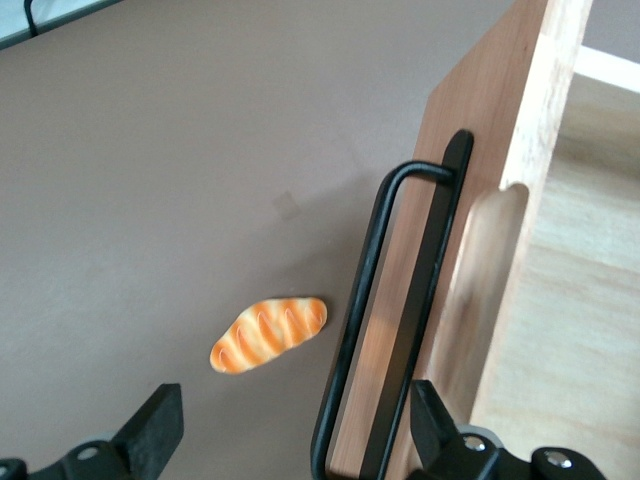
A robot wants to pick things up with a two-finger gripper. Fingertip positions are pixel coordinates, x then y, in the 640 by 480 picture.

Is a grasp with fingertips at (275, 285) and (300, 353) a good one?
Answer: Yes

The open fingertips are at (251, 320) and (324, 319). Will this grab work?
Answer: No

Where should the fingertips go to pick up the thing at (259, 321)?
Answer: [[252, 294], [283, 359]]

